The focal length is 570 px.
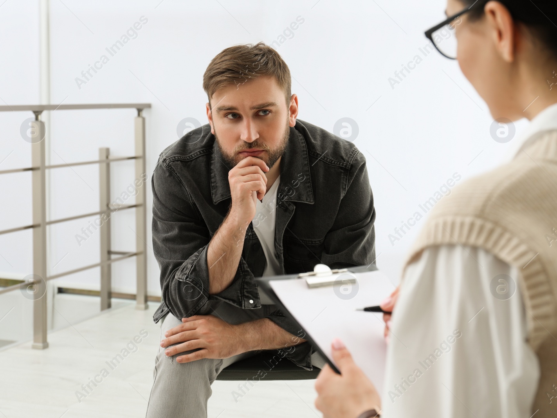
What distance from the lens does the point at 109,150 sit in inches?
126

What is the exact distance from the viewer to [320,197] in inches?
59.1

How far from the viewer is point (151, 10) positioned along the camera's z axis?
10.2 ft

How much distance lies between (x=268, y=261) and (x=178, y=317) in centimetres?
29

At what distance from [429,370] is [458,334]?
50 millimetres

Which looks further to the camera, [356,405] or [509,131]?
[509,131]

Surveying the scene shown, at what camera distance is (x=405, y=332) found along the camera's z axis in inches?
19.3

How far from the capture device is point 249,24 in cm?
297

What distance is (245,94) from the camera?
4.67 feet

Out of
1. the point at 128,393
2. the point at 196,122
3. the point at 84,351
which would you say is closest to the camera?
the point at 128,393

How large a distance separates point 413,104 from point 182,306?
1.81 m

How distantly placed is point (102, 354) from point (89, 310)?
2.74ft

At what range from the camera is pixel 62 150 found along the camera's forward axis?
3238mm

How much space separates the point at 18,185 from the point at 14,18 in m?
0.94

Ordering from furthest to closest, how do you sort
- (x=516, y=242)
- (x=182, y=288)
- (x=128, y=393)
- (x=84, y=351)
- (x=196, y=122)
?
(x=196, y=122), (x=84, y=351), (x=128, y=393), (x=182, y=288), (x=516, y=242)

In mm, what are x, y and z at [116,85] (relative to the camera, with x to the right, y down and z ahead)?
(-899, -684, 3170)

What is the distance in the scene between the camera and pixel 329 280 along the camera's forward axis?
1015 mm

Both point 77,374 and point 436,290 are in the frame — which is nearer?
point 436,290

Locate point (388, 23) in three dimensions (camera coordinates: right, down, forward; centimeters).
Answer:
(52, -89, 276)

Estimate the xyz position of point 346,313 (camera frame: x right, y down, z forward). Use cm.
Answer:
(11, 16, 90)

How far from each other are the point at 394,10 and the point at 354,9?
19 centimetres

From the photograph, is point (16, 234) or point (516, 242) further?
point (16, 234)

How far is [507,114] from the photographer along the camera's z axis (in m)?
0.60
